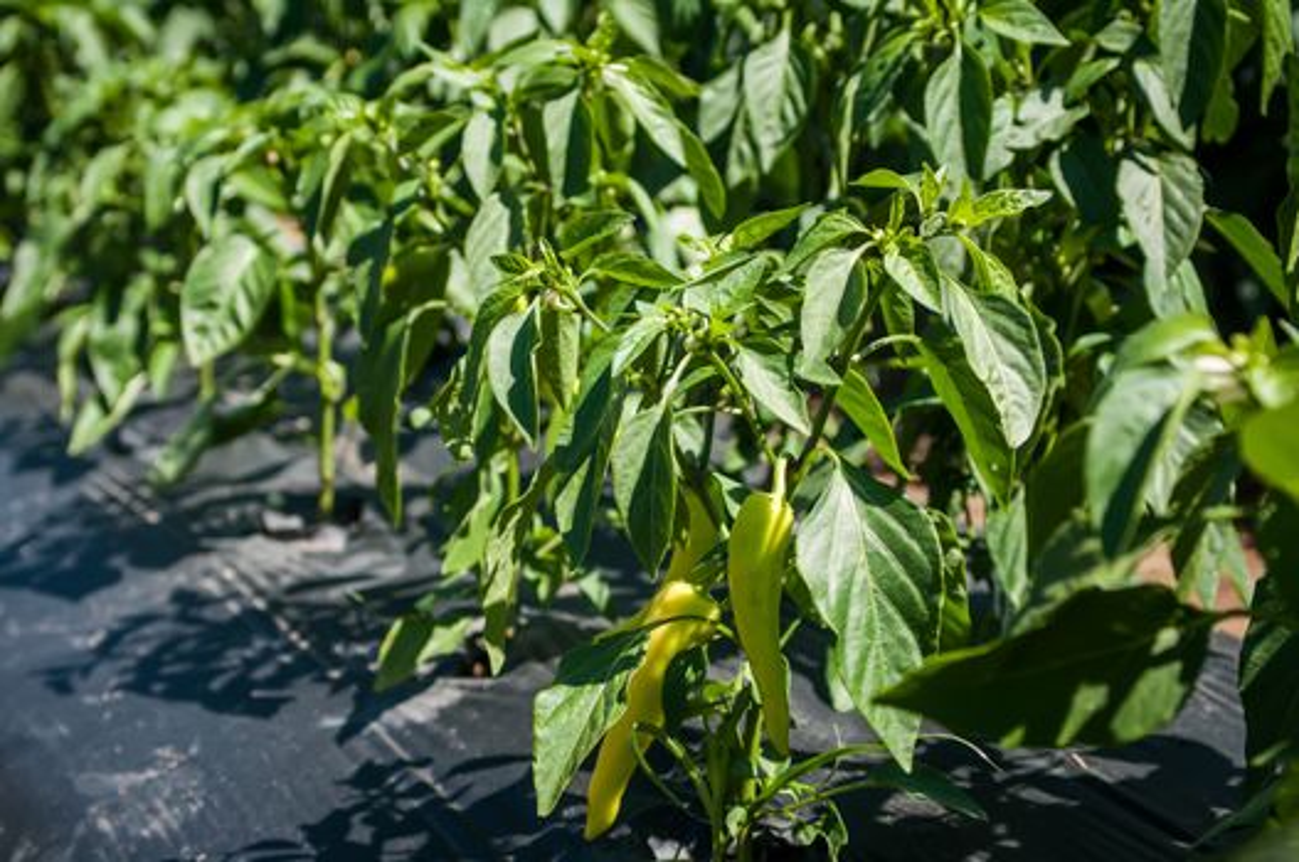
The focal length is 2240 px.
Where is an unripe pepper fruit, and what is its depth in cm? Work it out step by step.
Position in the image: (762, 599)
Edge pixels: (777, 466), (782, 754)
Apparent span = sqrt((782 - 777)^2 + (754 - 466)^2) = 288 px
Real span ≈ 13.1 cm
Depth = focal length * real span / apparent span = 2240 * 13.1 / 288 = 101.9 cm
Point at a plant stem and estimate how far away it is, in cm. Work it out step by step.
Position in the image: (326, 402)
Edge pixels: (321, 286), (329, 515)
Apparent span = sqrt((329 - 321)^2 + (515 - 286)^2) = 229 px
Real span ≈ 17.5 cm
Depth = focal length * real span / apparent span = 2240 * 17.5 / 229 = 171.2 cm
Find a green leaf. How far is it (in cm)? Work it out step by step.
Position in the image: (1070, 673)
Edge pixels: (878, 700), (1206, 644)
Apparent span = sqrt((1206 - 878)^2 + (700 - 644)^2) = 333 px
Real span ≈ 13.4 cm
Depth = focal length * real span / apparent span = 2240 * 13.4 / 333 = 90.1 cm
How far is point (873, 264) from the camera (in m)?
1.051
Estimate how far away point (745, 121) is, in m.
1.408
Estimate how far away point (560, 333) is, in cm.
112.4
